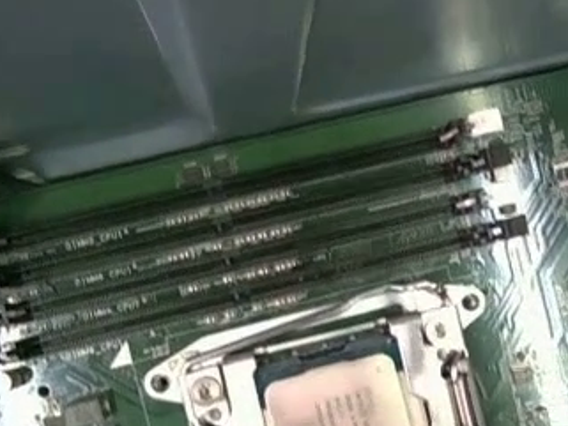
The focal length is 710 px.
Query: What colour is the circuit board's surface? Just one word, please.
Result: Green
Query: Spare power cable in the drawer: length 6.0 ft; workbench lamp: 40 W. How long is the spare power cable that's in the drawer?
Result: The spare power cable is 6.0 ft long.
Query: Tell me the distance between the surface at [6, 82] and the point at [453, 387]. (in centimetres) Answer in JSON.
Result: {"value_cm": 14.0}
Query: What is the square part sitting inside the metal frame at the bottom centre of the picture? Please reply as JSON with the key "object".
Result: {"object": "computer processor (CPU)"}
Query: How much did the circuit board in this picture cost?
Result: I can't tell what the circuit board cost from the photo.
